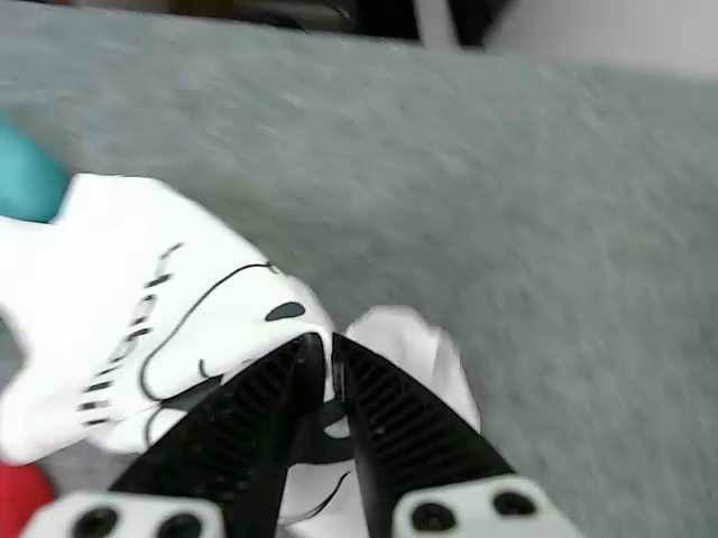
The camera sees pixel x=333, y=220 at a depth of 34 centimeters.
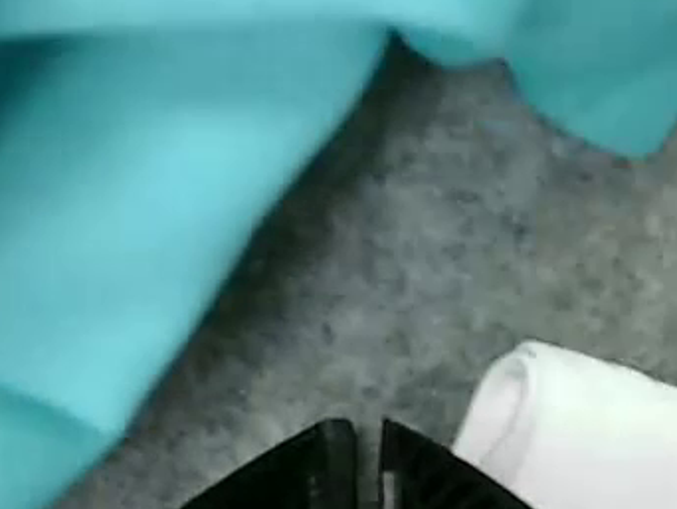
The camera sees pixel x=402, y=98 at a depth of 11 centimeters.
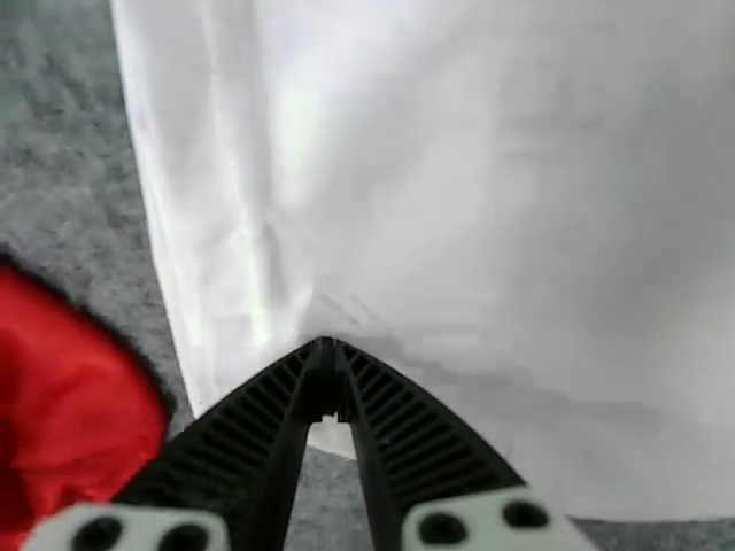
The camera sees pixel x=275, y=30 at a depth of 10 centimeters.
